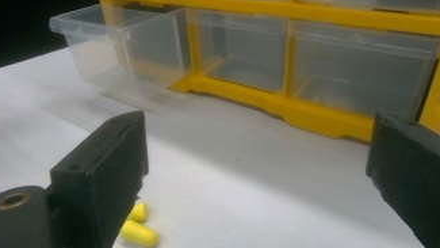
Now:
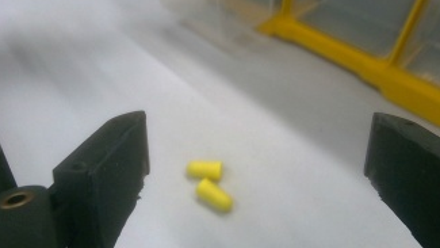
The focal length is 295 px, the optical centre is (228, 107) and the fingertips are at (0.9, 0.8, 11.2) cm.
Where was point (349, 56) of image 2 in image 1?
[254, 96]
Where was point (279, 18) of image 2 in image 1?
[191, 76]
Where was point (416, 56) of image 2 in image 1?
[306, 87]
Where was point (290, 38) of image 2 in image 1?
[203, 91]
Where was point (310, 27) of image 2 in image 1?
[217, 79]
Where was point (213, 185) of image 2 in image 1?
[138, 225]
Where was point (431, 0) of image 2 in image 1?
[297, 41]
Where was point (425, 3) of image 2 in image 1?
[294, 43]
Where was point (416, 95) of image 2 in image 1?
[311, 116]
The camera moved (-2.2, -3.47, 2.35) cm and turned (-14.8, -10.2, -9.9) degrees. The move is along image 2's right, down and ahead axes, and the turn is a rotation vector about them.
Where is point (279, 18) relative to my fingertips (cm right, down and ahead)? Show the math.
In image 1: (191, 76)
Lens distortion: small
Without the rotation = (191, 76) rotated by (14.8, 10.2, 9.9) degrees = (256, -6)
Disparity in y = -6 - 18 = -24 px
Pixels from centre = -6 - 107 = -113 px
Depth = (focal length · move down - pixels from centre · move ahead) / disparity = (295 · (-3.47) - (-113) · 2.35) / (-24) = (-1023.65 - (-265.55)) / (-24) = -758.1 / (-24) = 31.6 cm
Right of the camera = (x - centre x) · depth / focal length = (279 - 228) · 31.6 / 295 = 5.5 cm
Down from the camera = (y - centre y) · depth / focal length = (18 - 107) · 31.6 / 295 = -9.5 cm
From the fingertips = (right, down, depth) - fingertips = (5.5, -9.5, 31.6) - (0.9, 0.8, 11.2) = (4.6, -10.3, 20.4) cm
Between the fingers? no
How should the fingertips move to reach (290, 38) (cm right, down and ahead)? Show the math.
In image 1: (203, 91)
Lens distortion: small
Without the rotation = (203, 91) rotated by (14.8, 10.2, 9.9) degrees = (266, 12)
Disparity in y = 12 - 38 = -26 px
Pixels from centre = 12 - 107 = -95 px
Depth = (focal length · move down - pixels from centre · move ahead) / disparity = (295 · (-3.47) - (-95) · 2.35) / (-26) = (-1023.65 - (-223.25)) / (-26) = -800.4 / (-26) = 30.8 cm
Right of the camera = (x - centre x) · depth / focal length = (290 - 228) · 30.8 / 295 = 6.5 cm
Down from the camera = (y - centre y) · depth / focal length = (38 - 107) · 30.8 / 295 = -7.2 cm
From the fingertips = (right, down, depth) - fingertips = (6.5, -7.2, 30.8) - (0.9, 0.8, 11.2) = (5.6, -8.0, 19.6) cm
Between the fingers? no
